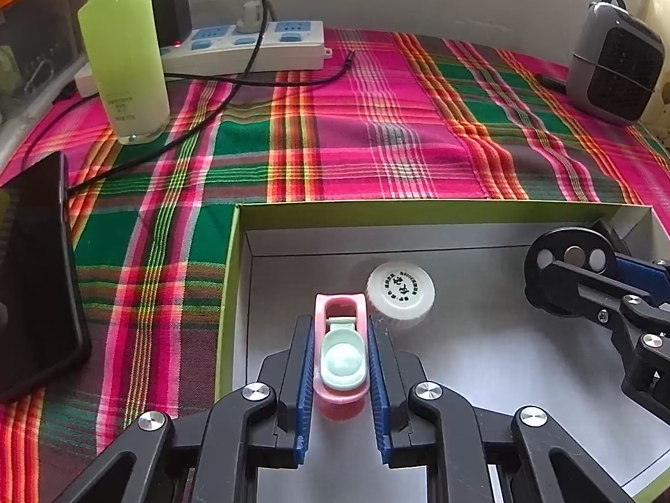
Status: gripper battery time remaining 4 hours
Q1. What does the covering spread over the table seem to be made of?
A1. Woven fabric

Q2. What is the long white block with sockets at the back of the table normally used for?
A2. It is used to power several electrical devices from one outlet.

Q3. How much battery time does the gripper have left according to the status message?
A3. The gripper has 4 hours of battery time left.

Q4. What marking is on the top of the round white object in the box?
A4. It has small dark printed characters in the middle of its top.

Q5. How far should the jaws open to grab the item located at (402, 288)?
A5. 2.6 centimeters.

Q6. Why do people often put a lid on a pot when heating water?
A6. A lid keeps the heat in so the water boils faster.

